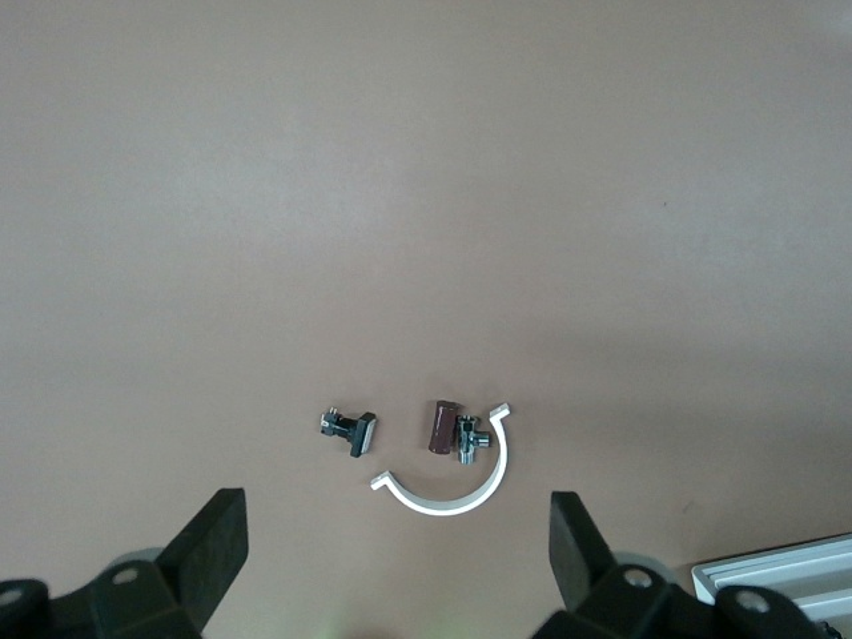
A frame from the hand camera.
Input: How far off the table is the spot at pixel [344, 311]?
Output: Its height is 0.000 metres.
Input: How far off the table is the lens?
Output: The camera is at 0.633 metres.
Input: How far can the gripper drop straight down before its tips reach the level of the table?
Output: The tips are 0.479 metres up.
